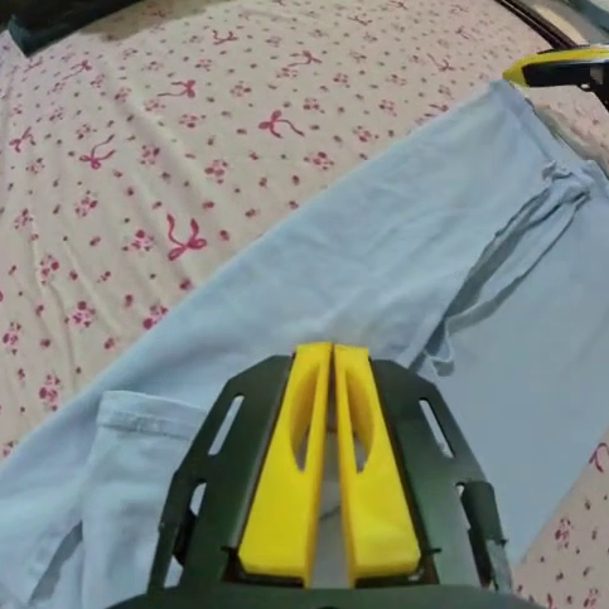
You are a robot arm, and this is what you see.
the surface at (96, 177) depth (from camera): 8 inches
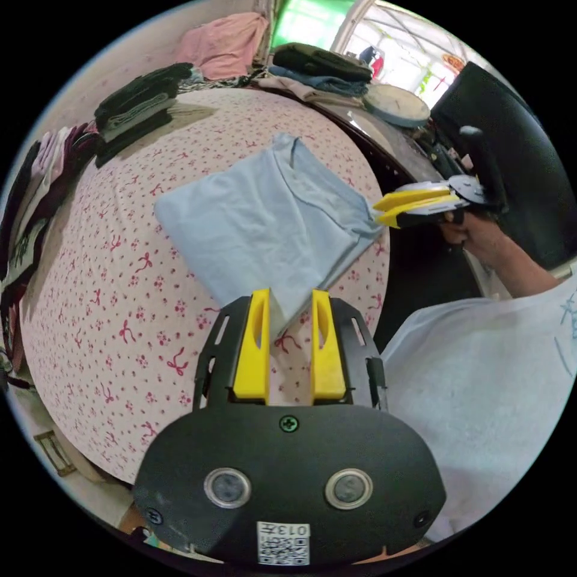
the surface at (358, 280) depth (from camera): 9 inches
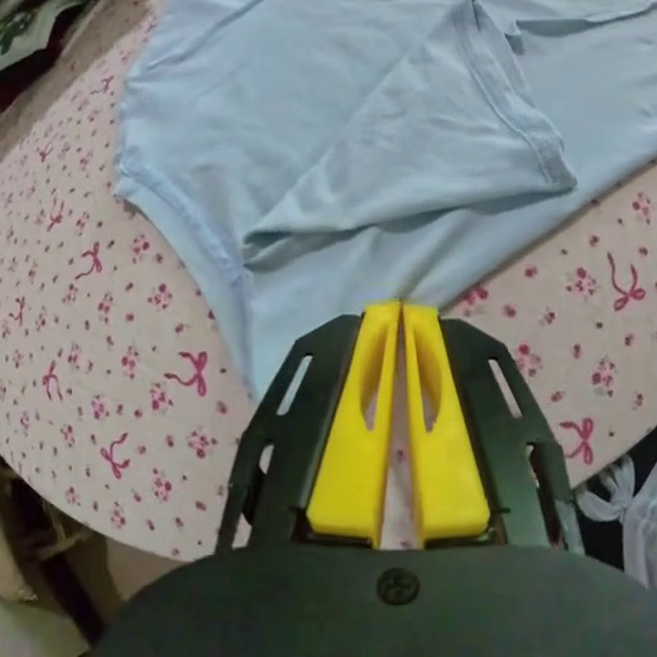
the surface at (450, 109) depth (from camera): 7 inches
